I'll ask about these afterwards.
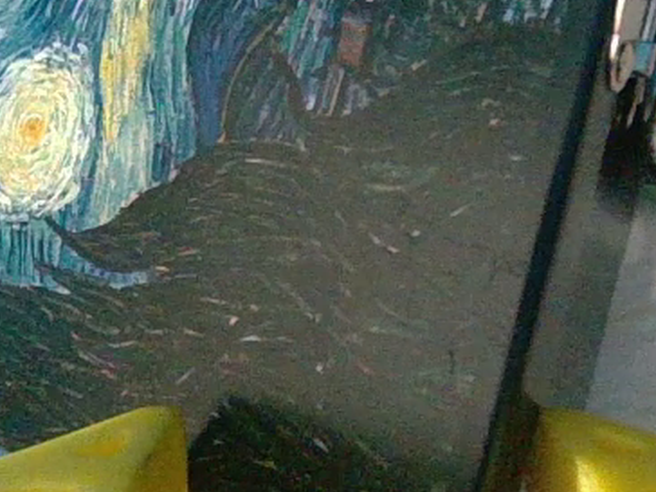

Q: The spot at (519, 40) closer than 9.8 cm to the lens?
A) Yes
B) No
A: A
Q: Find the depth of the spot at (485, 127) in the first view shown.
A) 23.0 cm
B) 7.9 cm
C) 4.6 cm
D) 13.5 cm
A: B
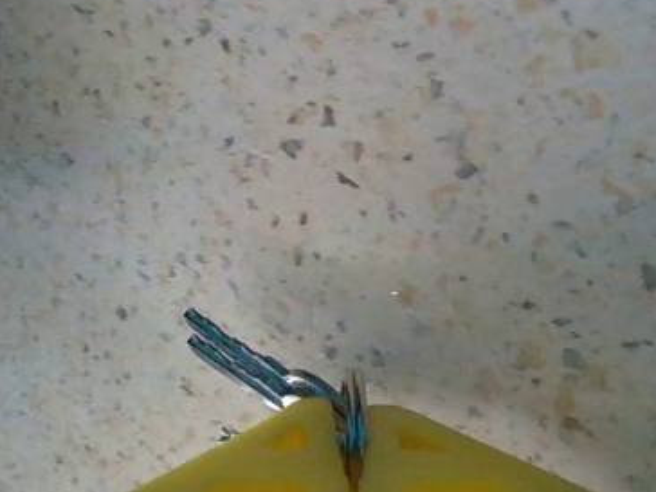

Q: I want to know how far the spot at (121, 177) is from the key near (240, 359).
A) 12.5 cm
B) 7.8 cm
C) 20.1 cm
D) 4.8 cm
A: D
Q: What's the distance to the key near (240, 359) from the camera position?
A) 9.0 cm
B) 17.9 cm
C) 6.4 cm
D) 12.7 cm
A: D
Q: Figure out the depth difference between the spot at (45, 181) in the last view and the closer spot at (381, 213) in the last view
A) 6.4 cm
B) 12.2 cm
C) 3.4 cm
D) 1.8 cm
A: A
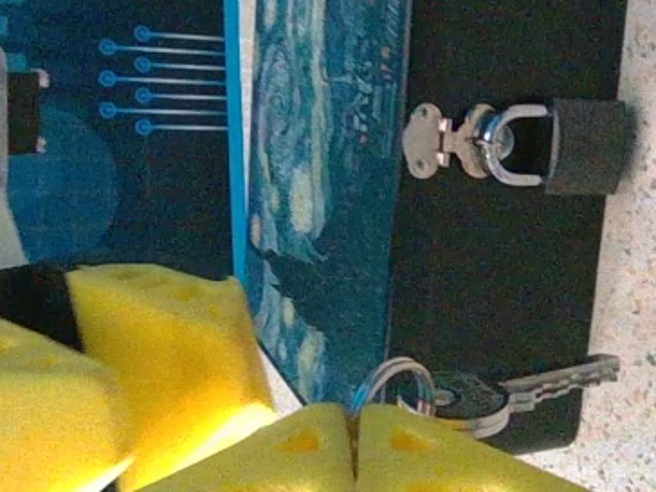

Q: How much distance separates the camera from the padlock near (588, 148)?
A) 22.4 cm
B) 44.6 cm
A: A
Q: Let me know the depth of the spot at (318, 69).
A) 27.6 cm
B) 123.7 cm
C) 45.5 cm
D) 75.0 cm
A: A
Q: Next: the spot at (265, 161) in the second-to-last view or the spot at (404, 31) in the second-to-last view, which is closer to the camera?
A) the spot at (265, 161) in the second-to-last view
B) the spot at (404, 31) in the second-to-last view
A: B
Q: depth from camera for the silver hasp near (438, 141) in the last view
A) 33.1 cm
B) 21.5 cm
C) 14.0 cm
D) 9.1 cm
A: B
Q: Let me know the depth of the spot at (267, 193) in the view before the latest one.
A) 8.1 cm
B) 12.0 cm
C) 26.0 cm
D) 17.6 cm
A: B
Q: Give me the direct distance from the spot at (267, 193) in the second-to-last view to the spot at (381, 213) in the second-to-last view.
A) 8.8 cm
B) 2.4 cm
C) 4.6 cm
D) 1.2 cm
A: B
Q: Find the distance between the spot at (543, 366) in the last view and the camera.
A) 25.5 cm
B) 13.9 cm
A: A
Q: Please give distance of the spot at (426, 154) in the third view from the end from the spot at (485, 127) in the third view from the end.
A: 0.8 cm
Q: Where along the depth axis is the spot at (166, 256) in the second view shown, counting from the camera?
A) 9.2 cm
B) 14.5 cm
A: B
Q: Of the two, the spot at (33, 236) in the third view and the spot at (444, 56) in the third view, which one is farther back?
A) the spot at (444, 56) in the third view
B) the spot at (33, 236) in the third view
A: B
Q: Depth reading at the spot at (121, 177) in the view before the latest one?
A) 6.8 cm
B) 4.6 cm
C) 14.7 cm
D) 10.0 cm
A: C
